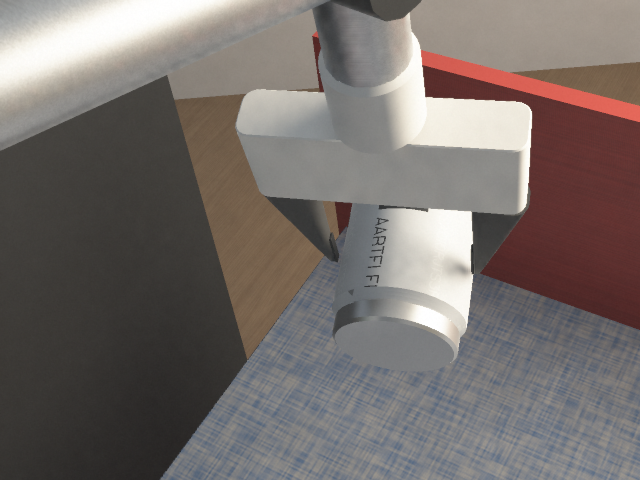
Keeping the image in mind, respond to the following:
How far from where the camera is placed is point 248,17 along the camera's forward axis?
32.2 centimetres

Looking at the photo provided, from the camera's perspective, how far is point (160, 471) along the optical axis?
56.22 inches

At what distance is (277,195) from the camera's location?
0.529 metres

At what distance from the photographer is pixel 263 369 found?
0.997m

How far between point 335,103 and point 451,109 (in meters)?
0.066

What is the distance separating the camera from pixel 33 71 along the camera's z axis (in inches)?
10.47

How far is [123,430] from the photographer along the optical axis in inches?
51.20

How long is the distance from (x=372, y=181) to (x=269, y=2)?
0.185m

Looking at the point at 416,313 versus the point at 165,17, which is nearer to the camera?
the point at 165,17

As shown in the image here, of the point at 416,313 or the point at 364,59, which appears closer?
the point at 364,59

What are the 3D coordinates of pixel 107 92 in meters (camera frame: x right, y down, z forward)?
(-0.065, -0.045, 0.291)

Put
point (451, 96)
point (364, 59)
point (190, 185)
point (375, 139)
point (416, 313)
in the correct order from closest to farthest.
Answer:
point (364, 59), point (375, 139), point (416, 313), point (451, 96), point (190, 185)

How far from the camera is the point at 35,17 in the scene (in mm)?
269

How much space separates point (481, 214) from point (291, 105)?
0.119 m

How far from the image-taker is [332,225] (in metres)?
2.305

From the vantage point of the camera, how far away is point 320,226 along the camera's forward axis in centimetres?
56.9

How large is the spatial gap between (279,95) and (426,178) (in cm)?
8.7

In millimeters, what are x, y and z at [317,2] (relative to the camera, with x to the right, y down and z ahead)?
(-1, -88, 354)

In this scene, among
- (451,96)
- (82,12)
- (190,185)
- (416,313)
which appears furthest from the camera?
(190,185)

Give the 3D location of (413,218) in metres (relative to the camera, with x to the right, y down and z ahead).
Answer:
(0.058, -0.013, 0.586)

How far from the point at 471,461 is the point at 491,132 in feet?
1.690

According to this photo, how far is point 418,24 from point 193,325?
1399mm
